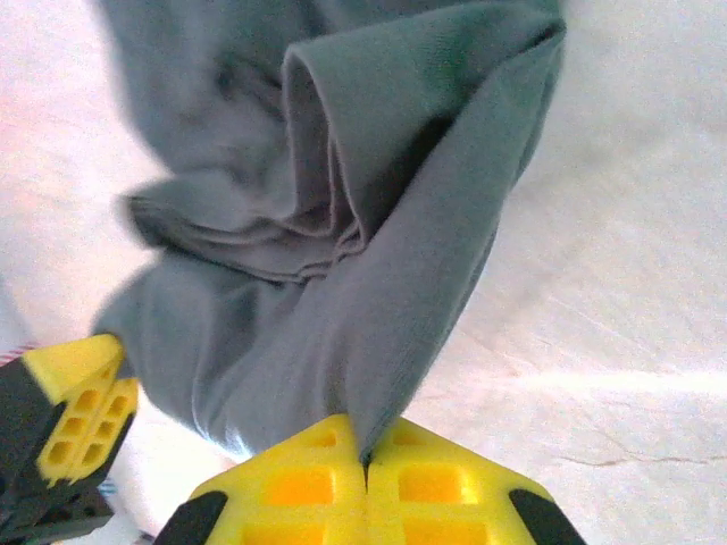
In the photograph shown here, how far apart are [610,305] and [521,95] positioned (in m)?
0.084

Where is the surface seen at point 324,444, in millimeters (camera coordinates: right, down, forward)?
(-6, 30, 79)

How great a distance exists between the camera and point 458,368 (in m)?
0.214

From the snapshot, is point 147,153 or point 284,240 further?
point 147,153

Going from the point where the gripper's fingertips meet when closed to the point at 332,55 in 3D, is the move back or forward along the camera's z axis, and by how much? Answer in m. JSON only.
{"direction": "forward", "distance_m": 0.026}

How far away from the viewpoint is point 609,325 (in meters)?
0.167

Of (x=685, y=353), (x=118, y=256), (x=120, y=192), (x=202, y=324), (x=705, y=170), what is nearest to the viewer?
(x=705, y=170)

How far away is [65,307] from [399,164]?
0.469m

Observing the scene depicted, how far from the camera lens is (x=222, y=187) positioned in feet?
0.744

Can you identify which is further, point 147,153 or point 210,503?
point 147,153

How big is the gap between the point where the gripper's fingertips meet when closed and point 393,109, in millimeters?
90

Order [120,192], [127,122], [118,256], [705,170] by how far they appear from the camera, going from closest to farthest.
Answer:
[705,170] < [127,122] < [120,192] < [118,256]

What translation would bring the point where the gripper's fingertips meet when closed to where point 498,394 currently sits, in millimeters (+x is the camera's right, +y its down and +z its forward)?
(64, 21, 114)

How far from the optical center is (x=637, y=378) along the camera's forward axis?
0.169 meters

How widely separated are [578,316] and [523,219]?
1.71 inches

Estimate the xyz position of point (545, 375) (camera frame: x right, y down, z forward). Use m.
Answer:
(0.080, 0.043, 0.190)

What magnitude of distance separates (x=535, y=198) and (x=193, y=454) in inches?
15.83

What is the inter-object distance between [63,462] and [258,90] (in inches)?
7.45

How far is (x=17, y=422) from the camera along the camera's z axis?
7.26 inches

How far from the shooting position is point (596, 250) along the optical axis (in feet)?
0.523

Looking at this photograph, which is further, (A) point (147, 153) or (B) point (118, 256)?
(B) point (118, 256)

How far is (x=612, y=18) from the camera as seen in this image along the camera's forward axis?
132 millimetres

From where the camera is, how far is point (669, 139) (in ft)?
0.445

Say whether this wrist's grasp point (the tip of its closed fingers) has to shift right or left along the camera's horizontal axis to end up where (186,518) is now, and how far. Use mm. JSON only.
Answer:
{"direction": "left", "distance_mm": 24}

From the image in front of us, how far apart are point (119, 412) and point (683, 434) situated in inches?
9.77

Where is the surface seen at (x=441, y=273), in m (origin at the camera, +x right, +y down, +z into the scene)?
(0.018, 0.000, 0.098)

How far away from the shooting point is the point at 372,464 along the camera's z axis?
0.069m
